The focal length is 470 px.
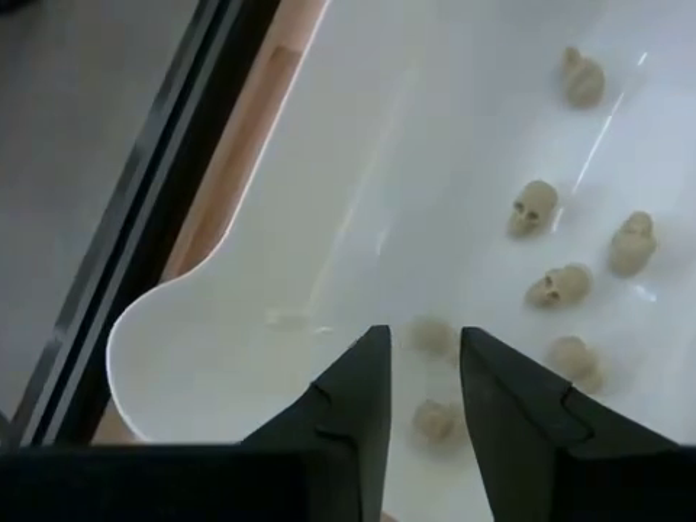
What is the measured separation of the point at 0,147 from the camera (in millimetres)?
1691

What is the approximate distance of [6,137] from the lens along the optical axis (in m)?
1.682

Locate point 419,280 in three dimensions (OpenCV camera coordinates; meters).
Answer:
(0.026, 0.007, 0.170)

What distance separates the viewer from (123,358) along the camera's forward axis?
0.121 meters

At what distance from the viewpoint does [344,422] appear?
0.063 m

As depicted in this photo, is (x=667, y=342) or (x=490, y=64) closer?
(x=667, y=342)

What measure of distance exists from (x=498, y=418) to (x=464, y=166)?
0.110 metres

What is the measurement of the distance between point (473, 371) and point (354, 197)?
0.105m

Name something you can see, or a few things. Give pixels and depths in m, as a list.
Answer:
- white bin (351,174): 0.179 m

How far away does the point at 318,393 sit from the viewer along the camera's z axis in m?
0.072

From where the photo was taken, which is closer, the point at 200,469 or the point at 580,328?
the point at 200,469

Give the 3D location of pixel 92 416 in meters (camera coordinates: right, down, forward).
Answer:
(-0.120, 0.073, 0.228)

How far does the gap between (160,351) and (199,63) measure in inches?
5.68

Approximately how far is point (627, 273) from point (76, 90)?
5.885ft

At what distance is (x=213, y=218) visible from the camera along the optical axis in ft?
0.720

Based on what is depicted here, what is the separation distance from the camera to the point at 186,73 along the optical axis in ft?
0.712

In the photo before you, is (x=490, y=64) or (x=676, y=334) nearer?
(x=676, y=334)

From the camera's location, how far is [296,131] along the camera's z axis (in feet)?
0.487
